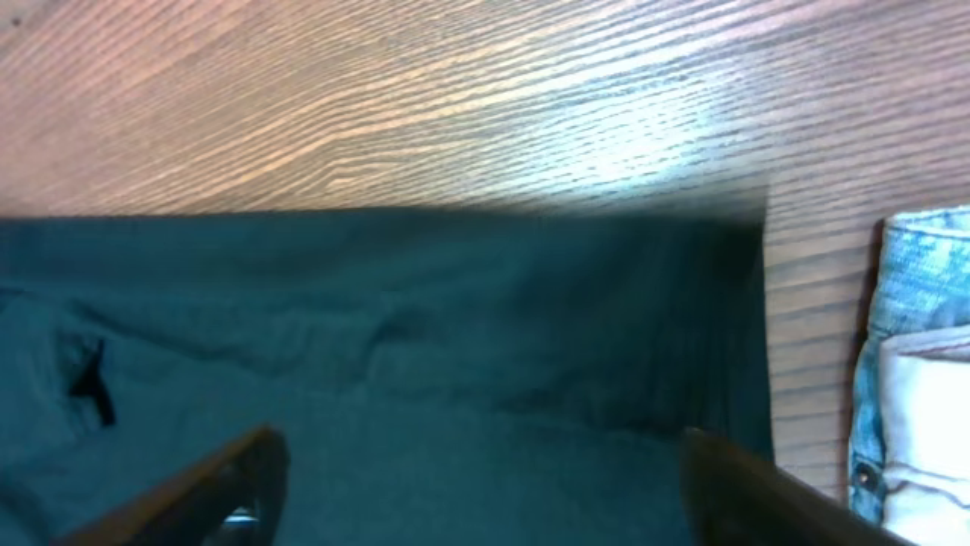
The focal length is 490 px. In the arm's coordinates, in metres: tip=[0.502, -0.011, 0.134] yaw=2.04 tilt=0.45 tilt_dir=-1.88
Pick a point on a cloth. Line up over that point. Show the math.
Cloth: pixel (479, 357)
Going straight down, the gripper lands at: (581, 313)
Offset right in the picture ≈ -0.050 m
Offset up in the picture ≈ -0.026 m
Picture right, in the arm's axes = (cos(yaw), sin(yaw)) = (cos(2.04), sin(2.04)) = (-0.452, 0.892)
Picture up, in the arm's axes = (-sin(yaw), cos(yaw)) = (-0.892, -0.452)
Move = offset right × picture right + offset up × picture up = -0.050 × (-0.452, 0.892) + (-0.026) × (-0.892, -0.452) = (0.046, -0.033) m
Target = tip + move = (0.502, -0.011) + (0.046, -0.033) = (0.548, -0.044) m
Length of the move = √(0.046² + (-0.033)²) = 0.057 m
Lined up already (within 0.02 m)? 0.057 ≥ 0.02, so no
